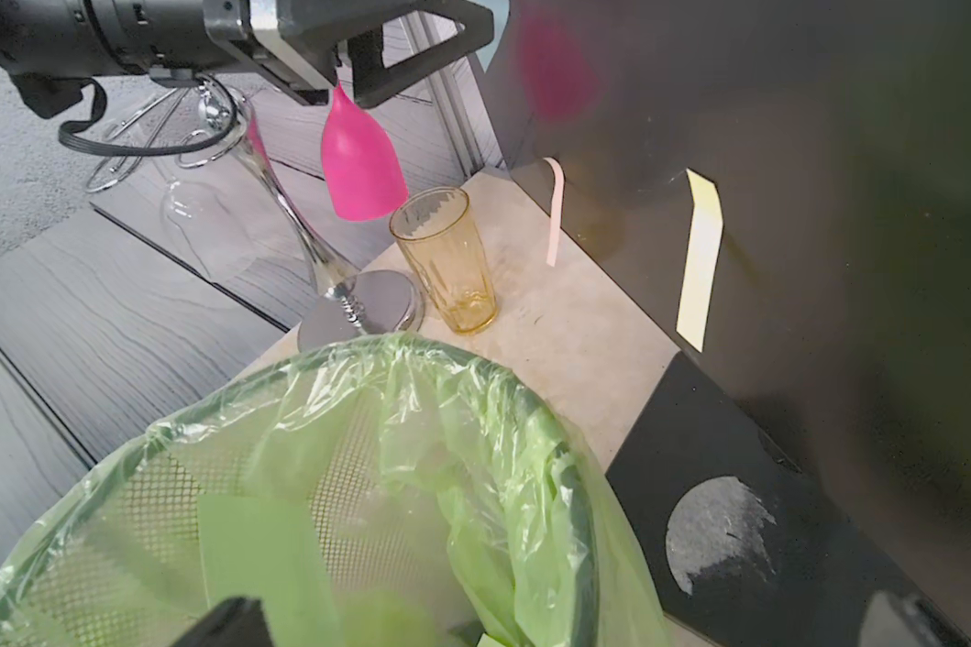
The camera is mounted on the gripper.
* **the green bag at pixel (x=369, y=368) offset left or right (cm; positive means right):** -9
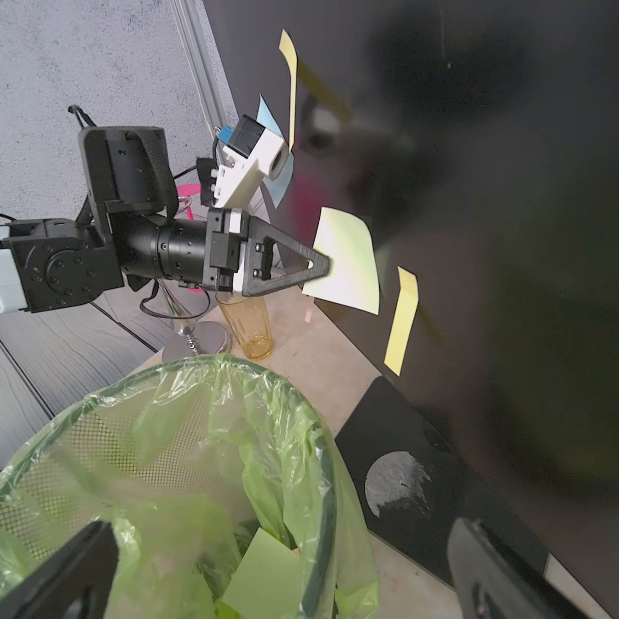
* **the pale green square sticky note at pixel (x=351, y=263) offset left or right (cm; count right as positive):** 5
